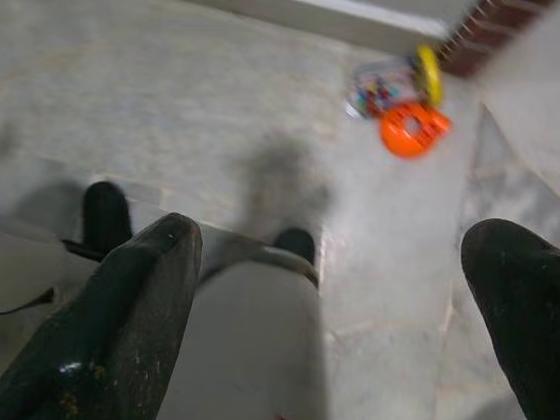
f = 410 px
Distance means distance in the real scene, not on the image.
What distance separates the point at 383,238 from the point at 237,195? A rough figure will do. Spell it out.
Nine inches
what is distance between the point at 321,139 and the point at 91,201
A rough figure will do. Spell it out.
Fourteen inches
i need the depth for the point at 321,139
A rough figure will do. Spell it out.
Twenty-four inches
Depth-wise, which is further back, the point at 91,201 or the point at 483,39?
The point at 91,201
